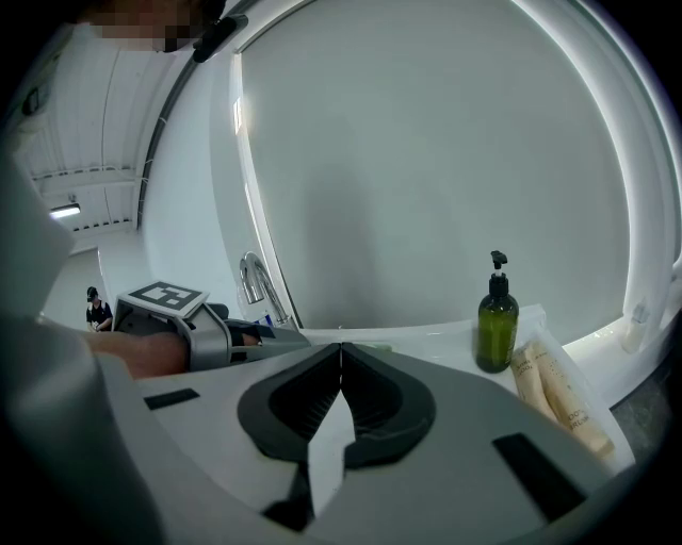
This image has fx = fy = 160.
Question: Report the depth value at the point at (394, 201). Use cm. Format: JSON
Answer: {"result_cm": 43.0}

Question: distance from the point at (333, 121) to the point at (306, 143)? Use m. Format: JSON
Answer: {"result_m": 0.119}

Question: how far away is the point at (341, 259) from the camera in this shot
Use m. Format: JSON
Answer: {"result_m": 0.543}

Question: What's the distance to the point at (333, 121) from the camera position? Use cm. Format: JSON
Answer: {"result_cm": 42.8}

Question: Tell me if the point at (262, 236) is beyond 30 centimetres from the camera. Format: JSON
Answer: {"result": true}

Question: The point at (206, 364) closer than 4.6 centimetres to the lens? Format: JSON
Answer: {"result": false}

